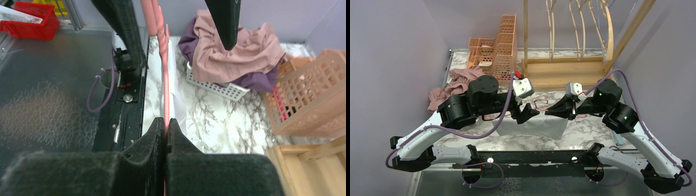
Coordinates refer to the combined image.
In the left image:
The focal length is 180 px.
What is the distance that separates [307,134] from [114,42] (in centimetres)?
62.7

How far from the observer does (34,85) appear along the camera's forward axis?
0.573 meters

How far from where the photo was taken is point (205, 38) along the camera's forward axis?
54.7 centimetres

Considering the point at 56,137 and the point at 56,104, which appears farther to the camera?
the point at 56,104

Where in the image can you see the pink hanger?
(166,81)

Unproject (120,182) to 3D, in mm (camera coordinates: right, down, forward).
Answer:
(-10, 16, 34)

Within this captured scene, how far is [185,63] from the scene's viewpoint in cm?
68.3

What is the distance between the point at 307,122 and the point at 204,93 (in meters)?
0.302

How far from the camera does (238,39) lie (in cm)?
53.7

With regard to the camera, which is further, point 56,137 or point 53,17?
point 53,17

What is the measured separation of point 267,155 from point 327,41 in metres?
0.600

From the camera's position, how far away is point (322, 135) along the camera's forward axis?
0.538 metres

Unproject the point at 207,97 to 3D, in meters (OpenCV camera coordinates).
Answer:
(0.114, -0.007, 0.606)

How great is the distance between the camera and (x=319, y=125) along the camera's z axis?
48.1 centimetres

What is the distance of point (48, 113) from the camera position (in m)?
0.526

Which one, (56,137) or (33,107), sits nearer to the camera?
(56,137)

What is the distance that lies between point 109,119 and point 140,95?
0.409 ft

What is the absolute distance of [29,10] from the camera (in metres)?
0.686
